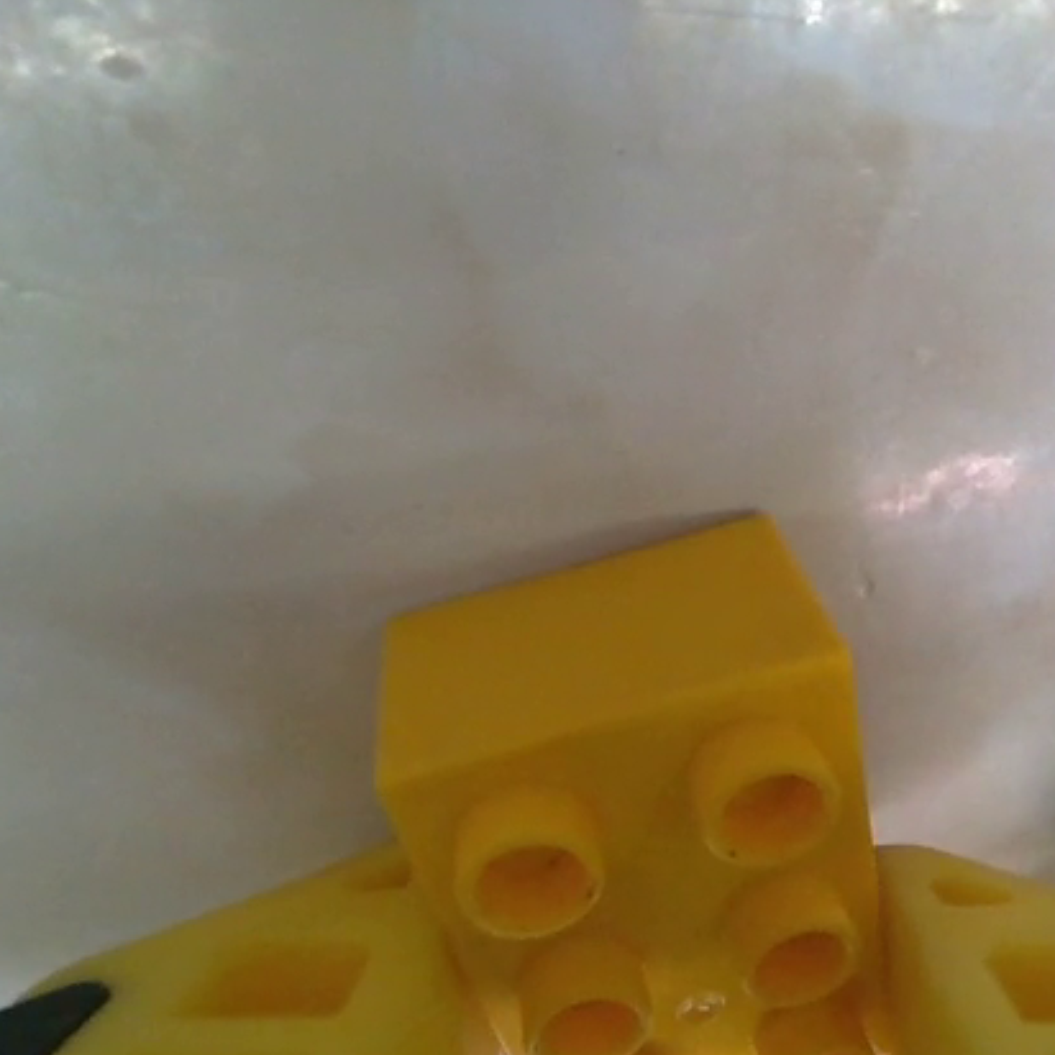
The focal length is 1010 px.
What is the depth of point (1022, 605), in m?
0.094
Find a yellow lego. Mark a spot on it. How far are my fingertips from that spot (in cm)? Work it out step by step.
Where the fingertips would meet: at (685, 885), depth ≈ 9.4 cm
Yellow lego: at (623, 766), depth ≈ 6.6 cm
Ahead = object depth − fingertip depth = 6.6 − 9.4 = -2.8 cm
Right of the fingertips ≈ -0.4 cm
Down from the fingertips ≈ -1.8 cm
Distance = √(ahead² + right² + down²) = √((-2.8)² + (-0.4)² + (-1.8)²) = 3.4 cm
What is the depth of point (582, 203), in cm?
6.8
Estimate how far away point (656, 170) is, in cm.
6.8
